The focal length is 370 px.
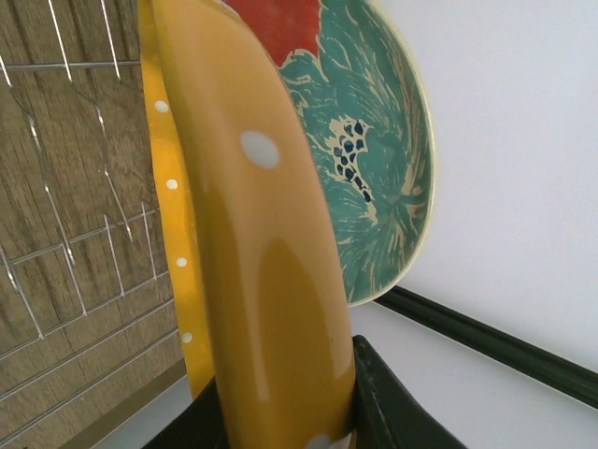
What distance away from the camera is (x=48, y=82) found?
229 mm

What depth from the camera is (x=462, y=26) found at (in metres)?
0.381

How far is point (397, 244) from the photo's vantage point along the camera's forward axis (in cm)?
20.2

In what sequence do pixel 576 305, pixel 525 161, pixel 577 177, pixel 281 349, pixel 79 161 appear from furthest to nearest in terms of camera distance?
pixel 576 305
pixel 525 161
pixel 577 177
pixel 79 161
pixel 281 349

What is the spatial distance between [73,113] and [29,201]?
6.6 centimetres

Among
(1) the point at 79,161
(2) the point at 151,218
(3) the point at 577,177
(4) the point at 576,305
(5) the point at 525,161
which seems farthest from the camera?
(4) the point at 576,305

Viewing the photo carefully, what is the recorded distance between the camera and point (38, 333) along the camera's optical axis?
0.273 m

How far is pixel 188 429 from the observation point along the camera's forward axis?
5.3 centimetres

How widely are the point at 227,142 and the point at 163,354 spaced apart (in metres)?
0.377

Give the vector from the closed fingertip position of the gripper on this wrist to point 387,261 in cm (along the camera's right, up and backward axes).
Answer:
(5.0, 1.3, -11.5)

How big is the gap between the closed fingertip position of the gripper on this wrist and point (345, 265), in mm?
152

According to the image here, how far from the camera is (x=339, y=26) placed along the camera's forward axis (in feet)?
0.612

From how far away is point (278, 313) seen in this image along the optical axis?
65 millimetres

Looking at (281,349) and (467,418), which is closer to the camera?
(281,349)

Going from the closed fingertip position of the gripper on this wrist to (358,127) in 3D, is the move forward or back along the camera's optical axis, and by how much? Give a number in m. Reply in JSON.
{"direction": "forward", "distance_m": 0.112}

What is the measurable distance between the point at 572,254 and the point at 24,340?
0.536 meters

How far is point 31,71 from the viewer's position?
220 mm

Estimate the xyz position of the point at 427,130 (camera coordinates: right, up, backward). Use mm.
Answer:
(58, 42, -163)

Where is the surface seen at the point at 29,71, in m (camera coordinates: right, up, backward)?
(-0.163, 0.093, -0.220)

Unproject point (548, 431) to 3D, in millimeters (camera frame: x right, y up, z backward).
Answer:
(291, -239, -418)

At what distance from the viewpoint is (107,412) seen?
1.148 feet

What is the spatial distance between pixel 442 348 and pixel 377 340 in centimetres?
9.2

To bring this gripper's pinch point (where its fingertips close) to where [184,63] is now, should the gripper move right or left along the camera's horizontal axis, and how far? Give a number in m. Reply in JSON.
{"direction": "left", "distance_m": 0.022}

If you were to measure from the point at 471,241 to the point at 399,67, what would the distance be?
37.7 cm

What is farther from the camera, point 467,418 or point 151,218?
point 467,418

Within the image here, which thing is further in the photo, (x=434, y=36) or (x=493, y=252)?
(x=493, y=252)

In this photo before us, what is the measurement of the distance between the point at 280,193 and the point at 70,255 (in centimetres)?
26.8
